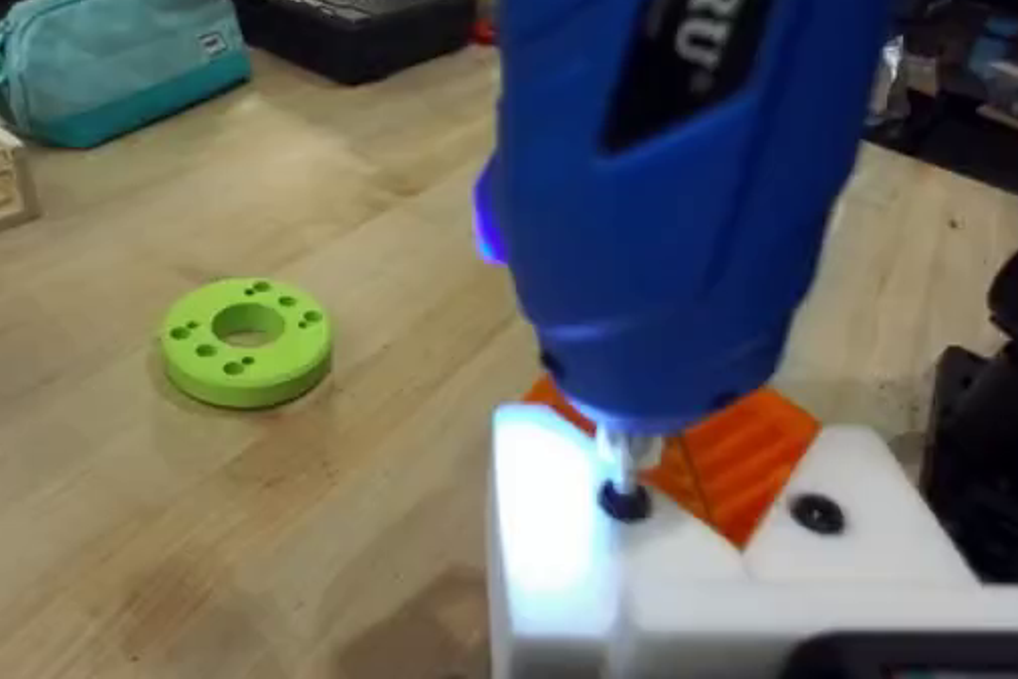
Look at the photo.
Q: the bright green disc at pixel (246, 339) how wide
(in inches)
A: 3.3 inches.
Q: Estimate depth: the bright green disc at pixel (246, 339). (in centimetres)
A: 40.8 centimetres.
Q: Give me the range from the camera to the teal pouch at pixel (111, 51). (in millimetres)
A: 545 millimetres.
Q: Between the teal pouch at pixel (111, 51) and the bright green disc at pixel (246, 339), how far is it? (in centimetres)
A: 28.9 centimetres.
